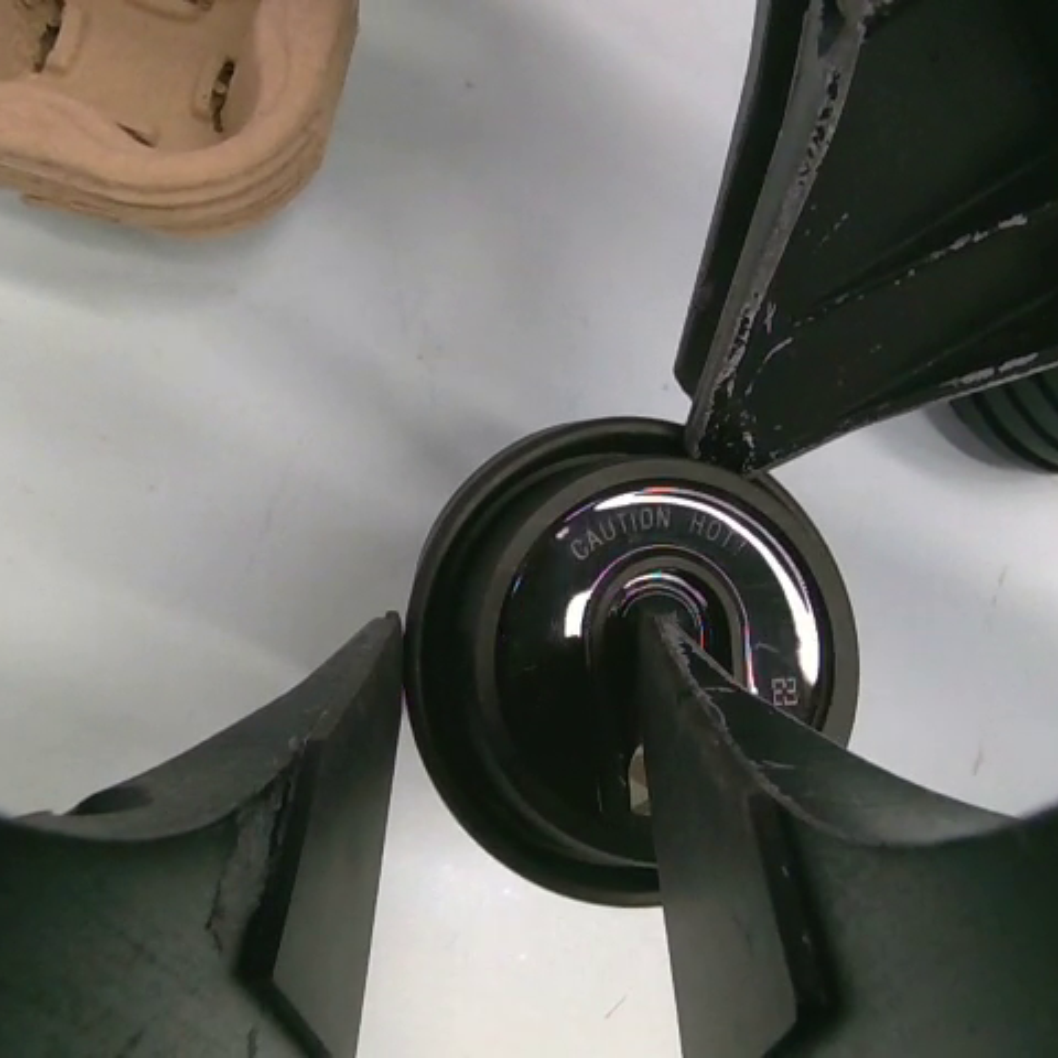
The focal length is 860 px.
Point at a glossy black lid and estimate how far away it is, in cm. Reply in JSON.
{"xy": [697, 574], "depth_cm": 15.0}
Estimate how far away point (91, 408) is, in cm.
23.4
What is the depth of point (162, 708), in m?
0.228
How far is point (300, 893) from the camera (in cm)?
8.3
